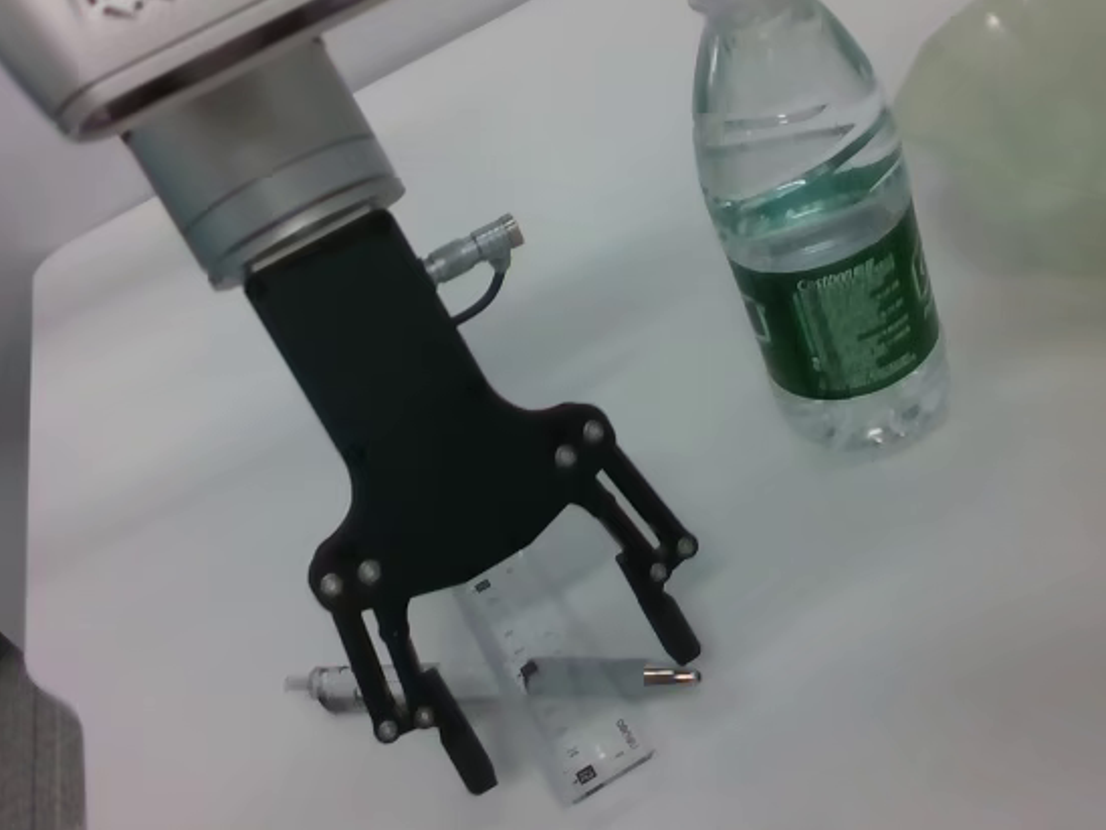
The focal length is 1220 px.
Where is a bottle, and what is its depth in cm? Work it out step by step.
Position in the image: (822, 263)
Opposite edges: (705, 201), (902, 159)
Span in the image = √((902 - 705)² + (201 - 159)²) = 201 px
Actual span ≈ 5.8 cm
Depth = focal length · actual span / span in the image = 1220 · 5.8 / 201 = 35.2 cm
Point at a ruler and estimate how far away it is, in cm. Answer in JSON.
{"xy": [566, 697], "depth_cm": 38.1}
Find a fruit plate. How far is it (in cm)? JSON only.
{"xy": [1080, 101], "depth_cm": 49.9}
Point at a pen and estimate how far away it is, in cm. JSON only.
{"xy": [626, 679], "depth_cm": 37.3}
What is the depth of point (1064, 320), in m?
0.429
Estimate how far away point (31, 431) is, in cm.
63.0
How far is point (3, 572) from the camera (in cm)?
90.1
